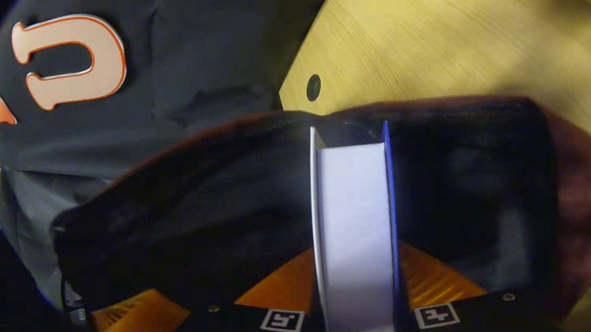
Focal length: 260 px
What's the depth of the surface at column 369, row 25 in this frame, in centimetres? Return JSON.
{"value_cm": 30.5}

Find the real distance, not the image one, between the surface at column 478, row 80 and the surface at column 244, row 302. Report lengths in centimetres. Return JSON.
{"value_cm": 26.4}

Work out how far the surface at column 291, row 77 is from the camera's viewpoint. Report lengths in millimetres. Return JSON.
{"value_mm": 552}

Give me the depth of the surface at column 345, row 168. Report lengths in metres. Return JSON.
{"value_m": 0.121}

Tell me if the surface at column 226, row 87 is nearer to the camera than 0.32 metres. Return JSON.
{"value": false}

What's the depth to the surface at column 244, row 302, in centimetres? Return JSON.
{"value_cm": 9.0}

